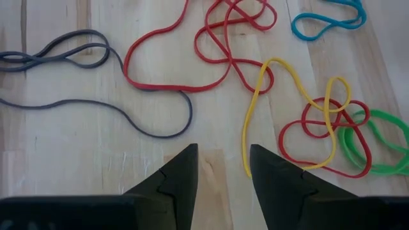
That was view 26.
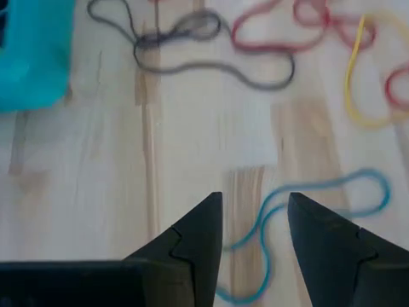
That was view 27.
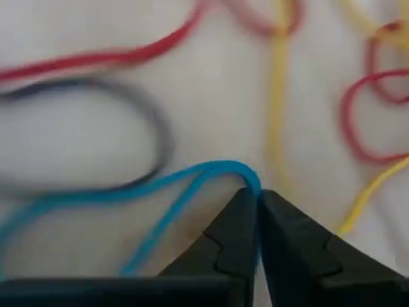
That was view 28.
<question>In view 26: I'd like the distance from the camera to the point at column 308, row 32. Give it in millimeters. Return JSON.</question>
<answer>{"answer_mm": 185}</answer>
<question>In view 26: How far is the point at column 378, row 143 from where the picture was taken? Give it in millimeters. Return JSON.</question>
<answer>{"answer_mm": 175}</answer>
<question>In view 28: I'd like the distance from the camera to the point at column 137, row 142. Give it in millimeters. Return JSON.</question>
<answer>{"answer_mm": 84}</answer>
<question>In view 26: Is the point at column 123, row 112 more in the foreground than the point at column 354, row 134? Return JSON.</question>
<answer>{"answer": true}</answer>
